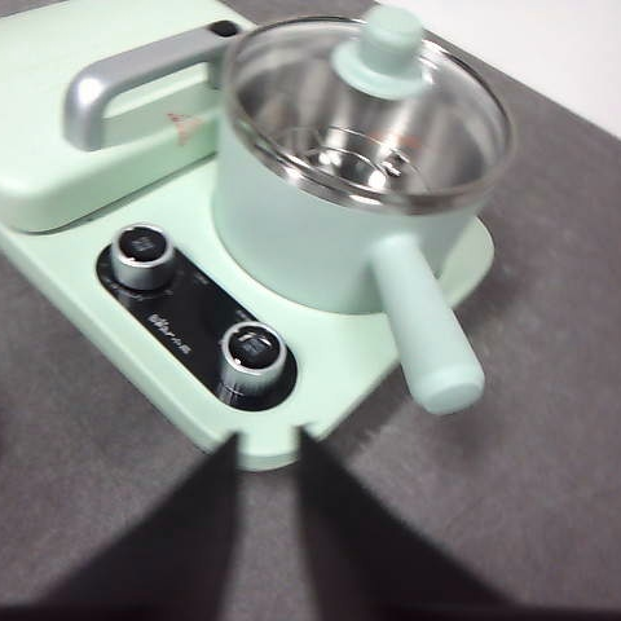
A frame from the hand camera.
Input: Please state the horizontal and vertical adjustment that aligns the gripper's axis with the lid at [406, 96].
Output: right 0.069 m, up 0.065 m
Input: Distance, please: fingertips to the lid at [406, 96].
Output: 0.225 m
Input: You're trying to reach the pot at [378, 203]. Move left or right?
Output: right
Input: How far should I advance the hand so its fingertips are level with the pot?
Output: 0.166 m
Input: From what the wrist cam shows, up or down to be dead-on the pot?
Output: up
